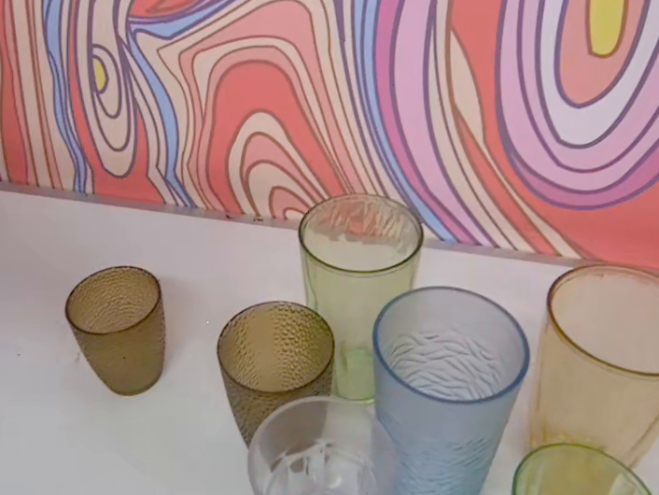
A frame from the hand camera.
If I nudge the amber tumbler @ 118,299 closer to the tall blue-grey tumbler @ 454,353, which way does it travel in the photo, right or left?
right
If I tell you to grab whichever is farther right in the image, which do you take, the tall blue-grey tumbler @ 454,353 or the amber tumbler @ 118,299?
the tall blue-grey tumbler
